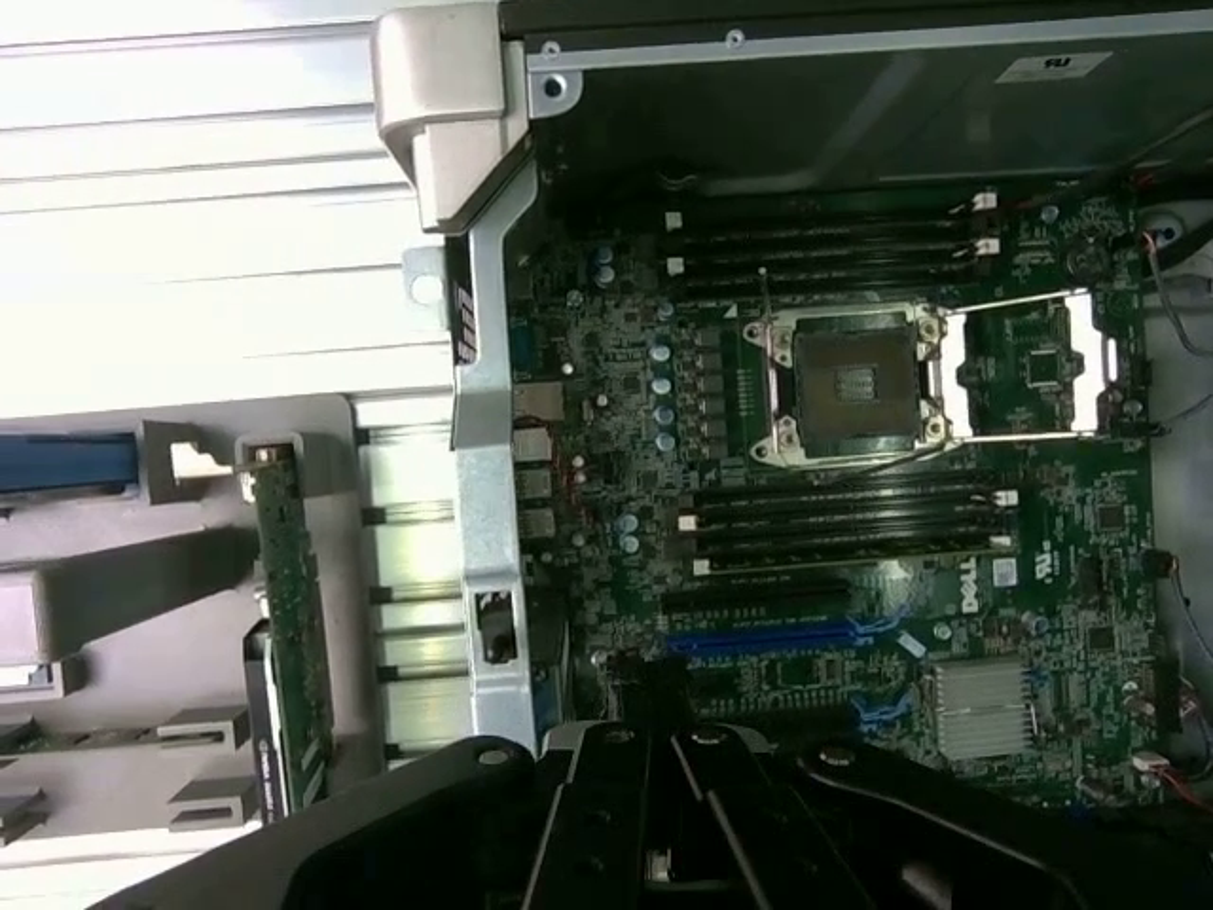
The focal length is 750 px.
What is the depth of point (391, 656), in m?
0.37
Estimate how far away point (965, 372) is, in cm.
34.7
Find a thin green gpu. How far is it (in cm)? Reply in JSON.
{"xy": [290, 592], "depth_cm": 30.9}
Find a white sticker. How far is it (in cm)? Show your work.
Location: (1050, 61)
Edge pixels: (1004, 71), (1097, 64)
Size in the image = sqrt((1097 - 1004)^2 + (71 - 64)^2) = 93 px
Actual size: about 3.1 cm
Depth = focal length * actual size / size in the image = 750 * 3.1 / 93 = 25.0 cm
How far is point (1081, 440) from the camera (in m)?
0.36
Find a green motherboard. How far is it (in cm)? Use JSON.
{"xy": [626, 382], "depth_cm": 35.1}
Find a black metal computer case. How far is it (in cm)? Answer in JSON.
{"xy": [798, 116], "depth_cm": 26.2}
